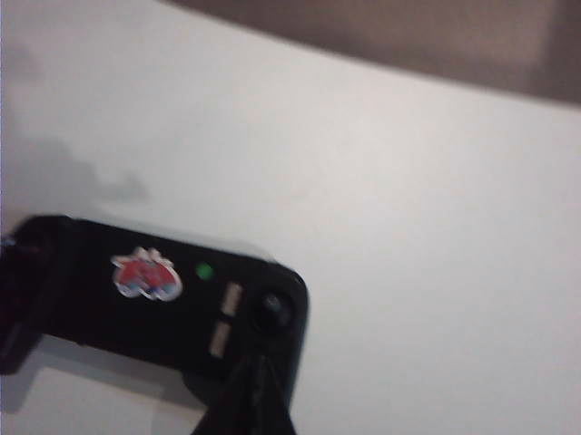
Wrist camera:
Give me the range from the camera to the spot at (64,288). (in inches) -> 11.1in
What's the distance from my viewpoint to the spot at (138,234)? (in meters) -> 0.295m
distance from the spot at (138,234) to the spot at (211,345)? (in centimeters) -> 9.7cm
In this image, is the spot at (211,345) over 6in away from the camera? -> yes
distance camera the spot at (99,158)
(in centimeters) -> 34.2cm
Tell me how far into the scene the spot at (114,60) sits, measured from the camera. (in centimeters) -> 36.5cm
